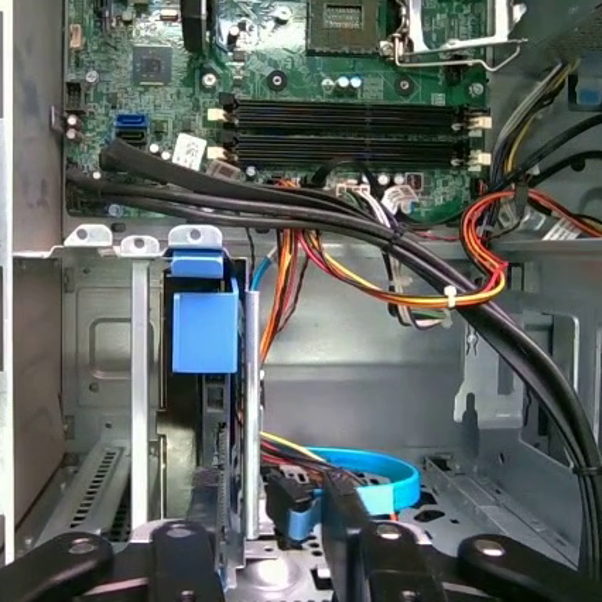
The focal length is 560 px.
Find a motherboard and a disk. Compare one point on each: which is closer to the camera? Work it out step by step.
Motherboard: at (325, 51), depth ≈ 32.3 cm
Disk: at (209, 435), depth ≈ 18.9 cm
Depths: 18.9 < 32.3
Answer: disk
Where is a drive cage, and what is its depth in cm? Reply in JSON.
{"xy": [140, 376], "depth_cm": 18.5}
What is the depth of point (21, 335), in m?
0.26
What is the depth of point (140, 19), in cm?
31.8
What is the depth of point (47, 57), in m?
0.29
